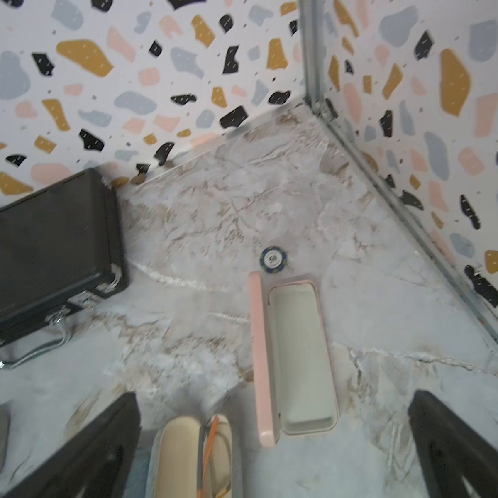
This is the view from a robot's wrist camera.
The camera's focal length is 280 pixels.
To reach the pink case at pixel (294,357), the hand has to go right.
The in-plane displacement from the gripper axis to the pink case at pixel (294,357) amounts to 1 inch right and 7 inches down.
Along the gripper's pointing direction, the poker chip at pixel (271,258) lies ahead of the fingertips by 12 inches.
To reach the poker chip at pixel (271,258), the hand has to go left.
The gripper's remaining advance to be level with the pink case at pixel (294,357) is 8 inches.
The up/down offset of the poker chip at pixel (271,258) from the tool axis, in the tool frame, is 4 inches down.
